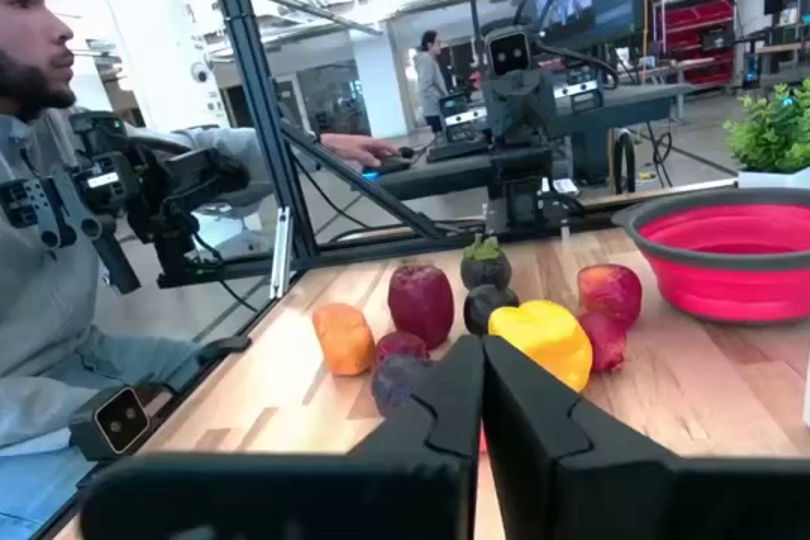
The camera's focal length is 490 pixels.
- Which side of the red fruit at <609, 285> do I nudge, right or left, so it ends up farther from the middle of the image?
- left
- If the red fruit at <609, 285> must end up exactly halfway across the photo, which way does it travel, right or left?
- left
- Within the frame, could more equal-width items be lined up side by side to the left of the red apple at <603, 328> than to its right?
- yes
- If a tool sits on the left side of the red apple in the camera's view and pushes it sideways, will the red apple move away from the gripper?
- yes
